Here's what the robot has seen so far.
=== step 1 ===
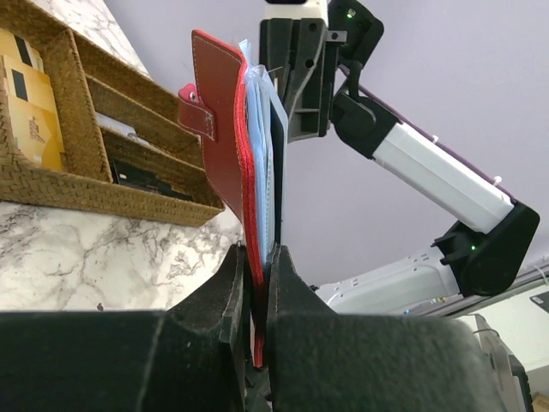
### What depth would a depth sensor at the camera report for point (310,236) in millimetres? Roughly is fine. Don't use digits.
eight hundred ten millimetres

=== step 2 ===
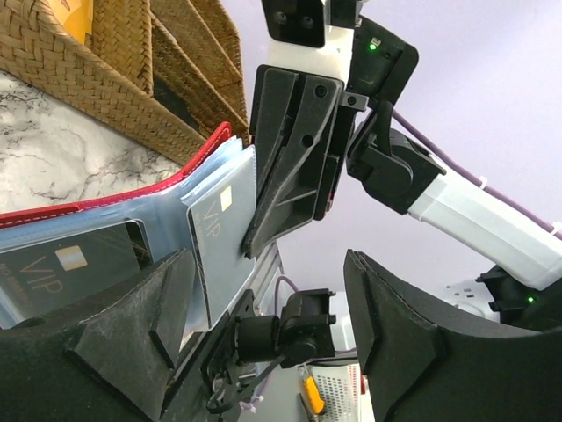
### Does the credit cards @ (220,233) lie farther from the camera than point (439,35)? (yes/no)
no

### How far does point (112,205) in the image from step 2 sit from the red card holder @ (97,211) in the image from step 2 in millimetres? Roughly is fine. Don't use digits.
six millimetres

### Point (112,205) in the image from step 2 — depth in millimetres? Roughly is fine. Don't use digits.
one hundred thirty-four millimetres

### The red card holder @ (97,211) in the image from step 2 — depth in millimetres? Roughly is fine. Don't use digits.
one hundred thirty-two millimetres

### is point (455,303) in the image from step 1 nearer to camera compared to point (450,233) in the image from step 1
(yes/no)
no

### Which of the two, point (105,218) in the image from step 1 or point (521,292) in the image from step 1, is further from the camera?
point (521,292) in the image from step 1

